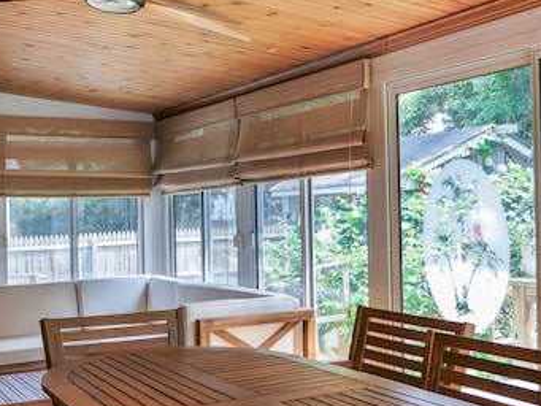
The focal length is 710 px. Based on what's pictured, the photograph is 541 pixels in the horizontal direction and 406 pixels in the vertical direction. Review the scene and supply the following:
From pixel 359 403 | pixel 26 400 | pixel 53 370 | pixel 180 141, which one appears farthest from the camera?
pixel 180 141

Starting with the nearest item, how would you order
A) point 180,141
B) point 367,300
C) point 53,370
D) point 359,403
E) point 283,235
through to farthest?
1. point 359,403
2. point 53,370
3. point 367,300
4. point 283,235
5. point 180,141

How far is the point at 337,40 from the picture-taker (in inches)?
171

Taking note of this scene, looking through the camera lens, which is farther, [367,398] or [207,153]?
[207,153]

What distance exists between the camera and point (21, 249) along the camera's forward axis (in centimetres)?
620

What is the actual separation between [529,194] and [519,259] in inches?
12.6

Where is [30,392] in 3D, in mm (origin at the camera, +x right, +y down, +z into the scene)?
(-1365, 1083, 3949)

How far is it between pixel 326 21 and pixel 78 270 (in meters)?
3.63

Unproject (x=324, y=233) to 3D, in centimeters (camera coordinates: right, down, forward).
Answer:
(37, 21, 497)

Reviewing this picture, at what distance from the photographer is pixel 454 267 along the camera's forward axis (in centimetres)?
398

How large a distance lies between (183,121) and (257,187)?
1.14 metres

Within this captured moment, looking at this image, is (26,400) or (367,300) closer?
(26,400)

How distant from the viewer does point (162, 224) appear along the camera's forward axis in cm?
688

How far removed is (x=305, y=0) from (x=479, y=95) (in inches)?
40.9

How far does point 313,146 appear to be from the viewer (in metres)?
4.74

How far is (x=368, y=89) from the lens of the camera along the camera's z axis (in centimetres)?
439

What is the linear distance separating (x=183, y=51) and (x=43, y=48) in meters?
0.97

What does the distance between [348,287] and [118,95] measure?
2.75 metres

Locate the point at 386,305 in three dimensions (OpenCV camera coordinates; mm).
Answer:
(680, 607, 4302)

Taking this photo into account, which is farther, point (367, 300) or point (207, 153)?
point (207, 153)

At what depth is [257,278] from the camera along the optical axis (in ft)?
18.4

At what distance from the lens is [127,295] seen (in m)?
6.15

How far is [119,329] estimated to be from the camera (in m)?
2.93
